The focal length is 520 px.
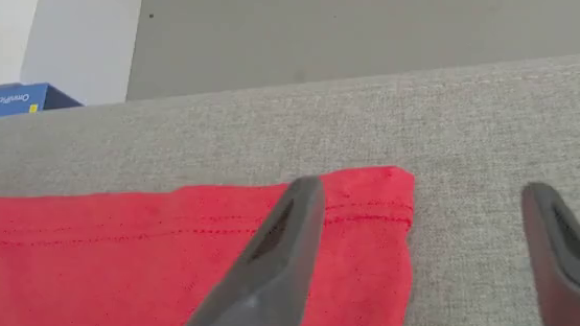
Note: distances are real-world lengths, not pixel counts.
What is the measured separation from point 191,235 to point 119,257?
0.096 ft

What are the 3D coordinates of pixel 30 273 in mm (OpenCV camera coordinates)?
(-98, 42, 223)

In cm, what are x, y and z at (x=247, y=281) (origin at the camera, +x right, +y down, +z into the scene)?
(-0.7, 1.9, 8.8)

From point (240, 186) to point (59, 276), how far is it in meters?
0.075

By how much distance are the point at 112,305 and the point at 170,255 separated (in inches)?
1.03

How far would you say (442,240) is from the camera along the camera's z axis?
0.174 m

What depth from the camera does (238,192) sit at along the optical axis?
213mm

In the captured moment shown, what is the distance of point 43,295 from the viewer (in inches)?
8.52

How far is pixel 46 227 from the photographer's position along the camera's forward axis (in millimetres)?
230

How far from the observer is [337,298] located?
0.173 metres

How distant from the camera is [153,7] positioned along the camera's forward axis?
74.4 cm

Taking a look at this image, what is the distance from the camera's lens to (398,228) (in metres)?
0.180

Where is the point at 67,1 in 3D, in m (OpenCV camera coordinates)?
(-0.244, -0.182, 0.631)

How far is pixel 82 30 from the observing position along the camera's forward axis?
64.8 cm

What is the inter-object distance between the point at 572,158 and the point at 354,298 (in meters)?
0.092

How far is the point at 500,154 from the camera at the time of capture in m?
0.179
